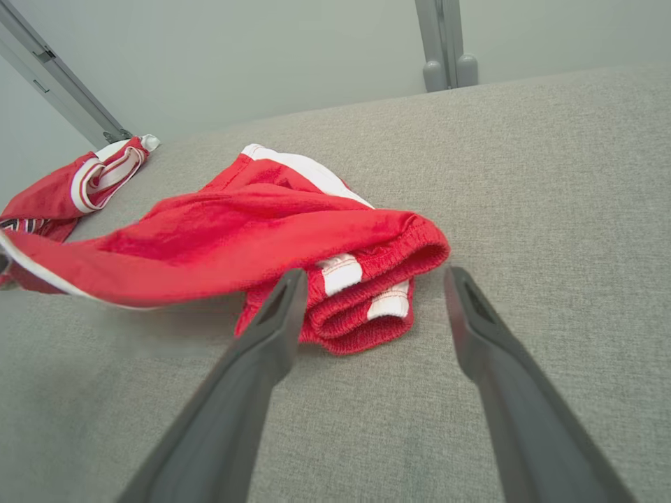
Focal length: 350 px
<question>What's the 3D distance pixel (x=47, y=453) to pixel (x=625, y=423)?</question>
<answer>0.411 m</answer>
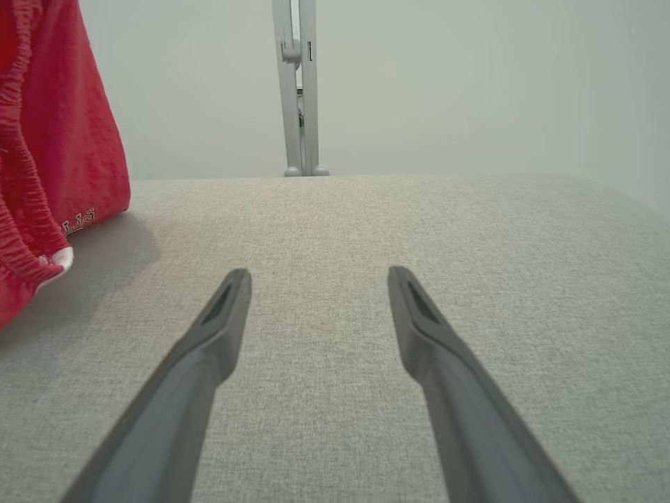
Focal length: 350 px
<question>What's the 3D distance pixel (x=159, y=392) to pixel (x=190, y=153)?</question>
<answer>0.846 m</answer>
